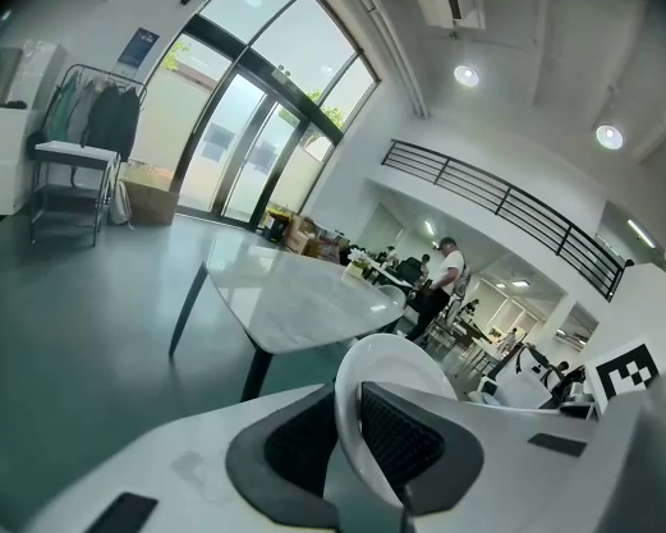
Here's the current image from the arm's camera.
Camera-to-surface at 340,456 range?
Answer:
Looking through the camera, the surface at 340,456 is about 2.5 ft away.
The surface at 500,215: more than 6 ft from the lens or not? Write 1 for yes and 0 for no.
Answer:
1
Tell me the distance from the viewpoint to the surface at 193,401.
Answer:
The surface at 193,401 has a depth from the camera of 2.3 ft.
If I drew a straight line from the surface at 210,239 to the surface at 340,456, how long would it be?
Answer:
Between the surface at 210,239 and the surface at 340,456, the distance is 9.1 ft.
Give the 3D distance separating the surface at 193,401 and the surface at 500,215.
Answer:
The real-world distance between the surface at 193,401 and the surface at 500,215 is approximately 16.1 ft.
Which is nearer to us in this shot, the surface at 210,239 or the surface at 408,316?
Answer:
Between the surface at 210,239 and the surface at 408,316, the one more in the foreground is the surface at 210,239.
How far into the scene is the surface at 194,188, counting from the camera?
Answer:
The range from the camera to the surface at 194,188 is 8.6 ft.
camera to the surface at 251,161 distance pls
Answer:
From where the picture was taken, the surface at 251,161 is about 9.9 ft away.
